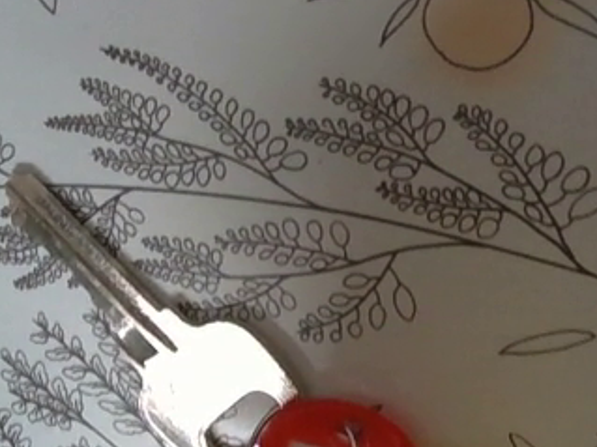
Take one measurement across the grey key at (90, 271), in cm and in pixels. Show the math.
Physical span ≈ 4.5 cm
Endpoints: (6, 187), (230, 410)
Span in pixels = √((230 - 6)² + (410 - 187)²) = 316 px
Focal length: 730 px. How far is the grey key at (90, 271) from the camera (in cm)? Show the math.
Distance from the camera = focal length × physical span / span in pixels = 730 × 4.5 / 316 = 10.4 cm
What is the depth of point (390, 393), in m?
0.095
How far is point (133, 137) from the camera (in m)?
0.095
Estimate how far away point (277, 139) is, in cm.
8.9
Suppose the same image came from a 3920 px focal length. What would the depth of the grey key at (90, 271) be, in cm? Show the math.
Distance from the camera = focal length × physical span / span in pixels = 3920 × 4.5 / 316 = 55.8 cm
